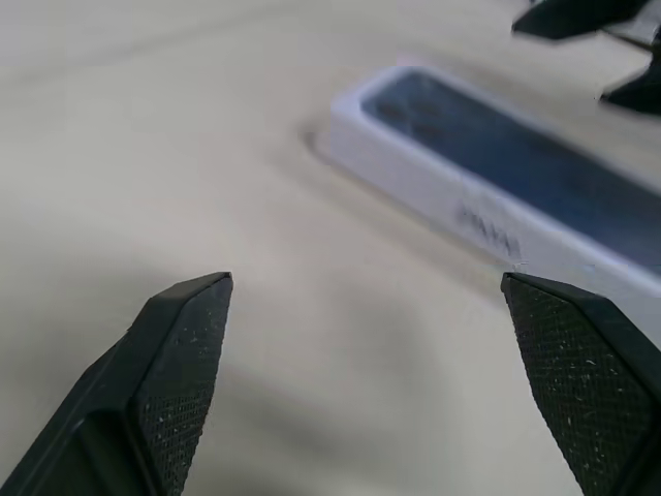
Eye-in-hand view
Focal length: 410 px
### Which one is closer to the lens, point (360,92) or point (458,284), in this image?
Point (458,284).

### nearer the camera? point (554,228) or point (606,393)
Point (606,393).

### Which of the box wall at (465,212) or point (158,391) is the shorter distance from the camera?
Point (158,391).

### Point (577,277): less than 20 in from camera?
Yes.

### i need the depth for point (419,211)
Approx. 7.5 in.

